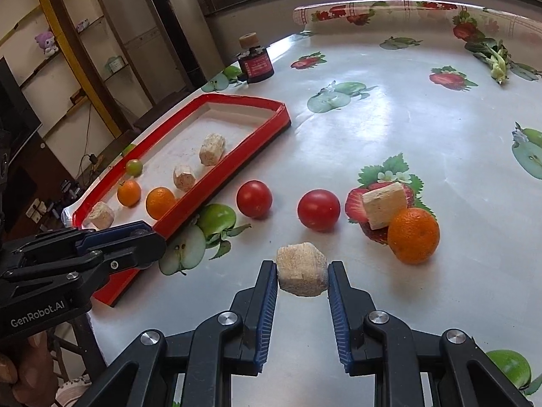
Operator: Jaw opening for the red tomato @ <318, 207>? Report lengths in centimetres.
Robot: 3.1 centimetres
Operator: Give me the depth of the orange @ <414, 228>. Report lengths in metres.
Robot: 0.150 metres
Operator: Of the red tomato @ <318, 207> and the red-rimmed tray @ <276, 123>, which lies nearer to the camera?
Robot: the red tomato
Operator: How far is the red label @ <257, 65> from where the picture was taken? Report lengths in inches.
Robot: 16.7 inches
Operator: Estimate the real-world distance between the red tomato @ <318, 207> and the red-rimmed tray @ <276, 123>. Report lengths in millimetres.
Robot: 140 millimetres
